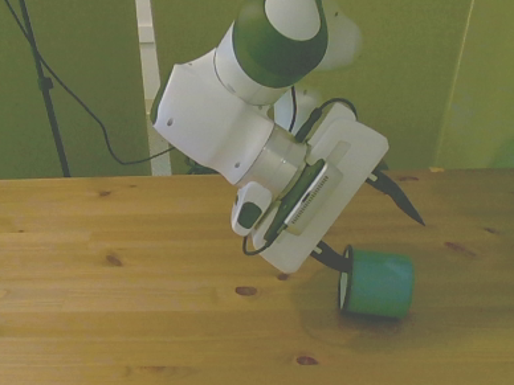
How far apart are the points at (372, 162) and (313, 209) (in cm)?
8.6
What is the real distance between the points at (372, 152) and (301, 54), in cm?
14.9
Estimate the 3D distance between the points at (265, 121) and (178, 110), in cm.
10.1
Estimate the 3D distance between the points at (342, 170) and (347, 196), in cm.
3.3
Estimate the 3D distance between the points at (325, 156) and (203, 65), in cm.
17.4
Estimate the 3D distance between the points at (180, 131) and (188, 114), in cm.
2.1
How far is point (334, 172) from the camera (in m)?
0.597
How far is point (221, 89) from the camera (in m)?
0.575
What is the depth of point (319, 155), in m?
0.591
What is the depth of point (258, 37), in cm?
50.8
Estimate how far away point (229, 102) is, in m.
0.565
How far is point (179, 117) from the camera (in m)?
0.554
